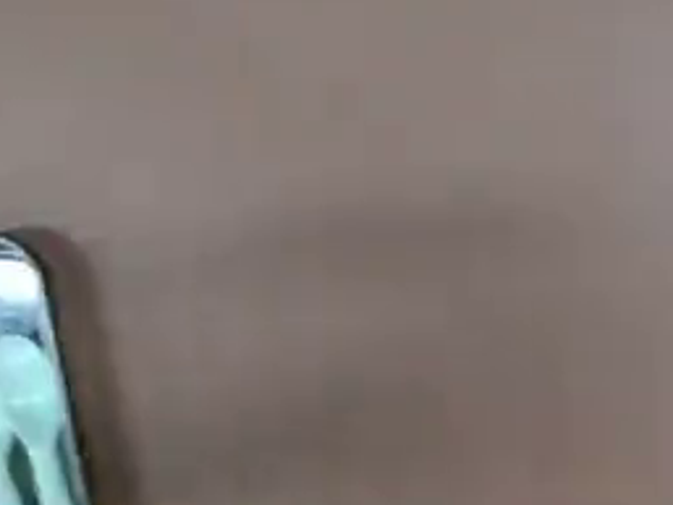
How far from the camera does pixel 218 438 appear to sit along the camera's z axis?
525 millimetres

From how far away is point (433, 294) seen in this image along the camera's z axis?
0.49 m

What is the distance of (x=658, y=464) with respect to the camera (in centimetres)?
46.8

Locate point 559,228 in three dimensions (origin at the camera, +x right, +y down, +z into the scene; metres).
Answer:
(0.105, -0.011, 0.470)

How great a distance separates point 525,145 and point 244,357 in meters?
0.17

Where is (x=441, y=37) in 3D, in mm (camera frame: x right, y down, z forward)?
(50, -101, 476)

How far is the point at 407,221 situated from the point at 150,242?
12.8 centimetres

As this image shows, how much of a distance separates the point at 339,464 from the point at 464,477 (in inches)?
2.47

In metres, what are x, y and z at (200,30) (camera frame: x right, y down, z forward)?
(-0.063, -0.107, 0.506)

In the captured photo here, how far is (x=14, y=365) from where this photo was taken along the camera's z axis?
1.775 ft

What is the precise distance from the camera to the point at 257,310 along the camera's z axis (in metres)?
0.51

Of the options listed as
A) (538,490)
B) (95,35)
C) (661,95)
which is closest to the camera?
(661,95)

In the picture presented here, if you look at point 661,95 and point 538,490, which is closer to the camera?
point 661,95

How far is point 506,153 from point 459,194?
0.098 ft

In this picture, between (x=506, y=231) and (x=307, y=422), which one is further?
(x=307, y=422)

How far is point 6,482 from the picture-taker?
1.799 ft

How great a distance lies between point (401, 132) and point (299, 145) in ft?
0.17

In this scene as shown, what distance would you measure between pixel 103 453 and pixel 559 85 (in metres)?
0.29

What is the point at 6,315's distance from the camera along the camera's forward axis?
21.27 inches

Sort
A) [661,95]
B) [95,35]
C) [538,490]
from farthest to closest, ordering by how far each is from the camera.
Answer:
[95,35]
[538,490]
[661,95]

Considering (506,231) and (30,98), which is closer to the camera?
(506,231)

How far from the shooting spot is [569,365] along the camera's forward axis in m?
0.47

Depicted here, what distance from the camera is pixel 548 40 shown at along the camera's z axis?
46.3cm
